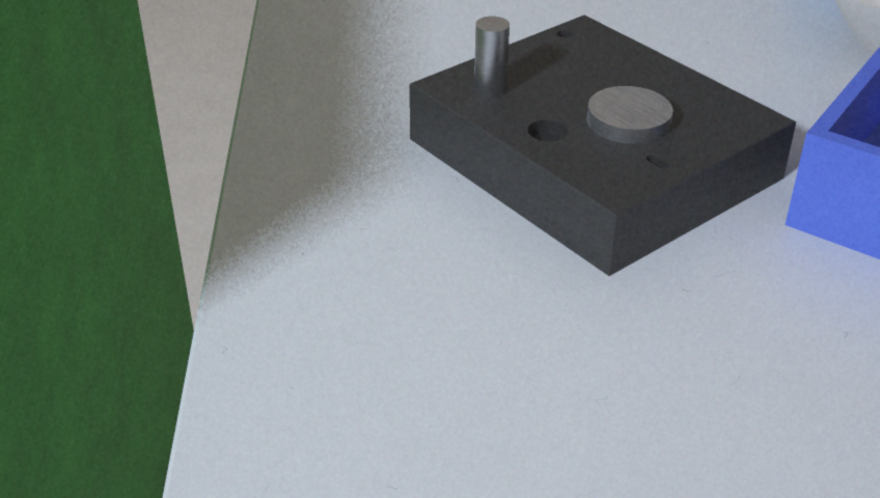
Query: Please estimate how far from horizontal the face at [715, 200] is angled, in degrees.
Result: 90
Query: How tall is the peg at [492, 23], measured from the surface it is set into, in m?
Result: 0.034
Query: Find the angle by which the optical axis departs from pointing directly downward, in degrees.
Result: 52
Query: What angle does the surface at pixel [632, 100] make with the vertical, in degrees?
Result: 90
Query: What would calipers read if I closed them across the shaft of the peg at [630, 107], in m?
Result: 0.038
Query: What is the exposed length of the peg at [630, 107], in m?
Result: 0.007
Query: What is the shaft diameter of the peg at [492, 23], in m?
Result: 0.015
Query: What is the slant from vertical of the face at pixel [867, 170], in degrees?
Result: 0
